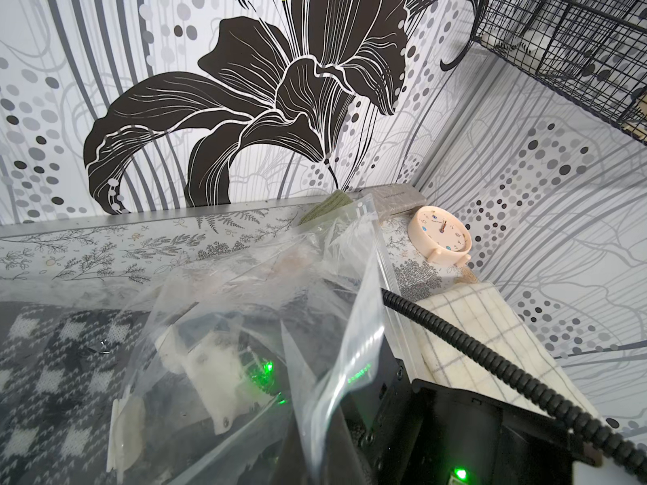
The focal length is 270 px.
the spot at <593, 150> vs the spot at <2, 251> depth delta (inches) = 5.5
camera-to-spot at <182, 34> distance (inches) = 12.0
the spot at <598, 399> depth (from camera) (inches) = 19.3
shallower of the spot at <514, 218> and the spot at <395, 49> = spot at <395, 49>
estimated depth of the spot at <500, 209> (inches) = 22.9
